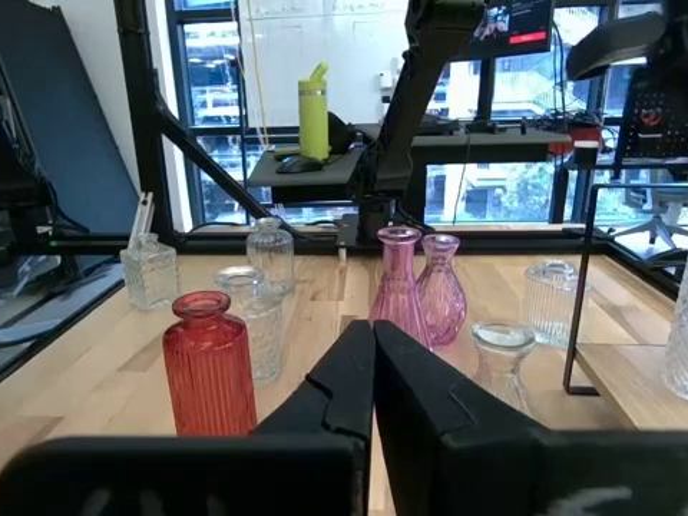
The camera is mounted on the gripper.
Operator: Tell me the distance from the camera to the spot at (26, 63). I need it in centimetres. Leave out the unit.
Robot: 258
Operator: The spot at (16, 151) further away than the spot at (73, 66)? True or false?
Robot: false
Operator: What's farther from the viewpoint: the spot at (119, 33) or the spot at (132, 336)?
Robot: spot at (119, 33)
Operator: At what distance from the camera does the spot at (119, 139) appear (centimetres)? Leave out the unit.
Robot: 336
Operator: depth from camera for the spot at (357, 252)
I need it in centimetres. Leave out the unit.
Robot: 76
